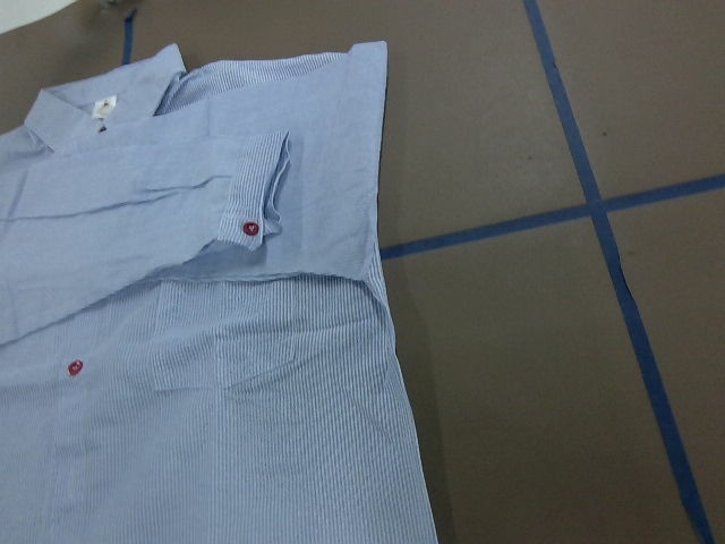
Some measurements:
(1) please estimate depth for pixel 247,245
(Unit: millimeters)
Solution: 400 millimeters
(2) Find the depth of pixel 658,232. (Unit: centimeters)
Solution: 34.3 centimeters
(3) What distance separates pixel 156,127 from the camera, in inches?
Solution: 19.3 inches
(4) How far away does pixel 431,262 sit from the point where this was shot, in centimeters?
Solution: 37.7 centimeters
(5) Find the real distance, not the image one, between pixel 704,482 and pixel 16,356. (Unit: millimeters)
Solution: 502 millimeters
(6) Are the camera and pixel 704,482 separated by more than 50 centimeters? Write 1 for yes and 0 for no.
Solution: 0
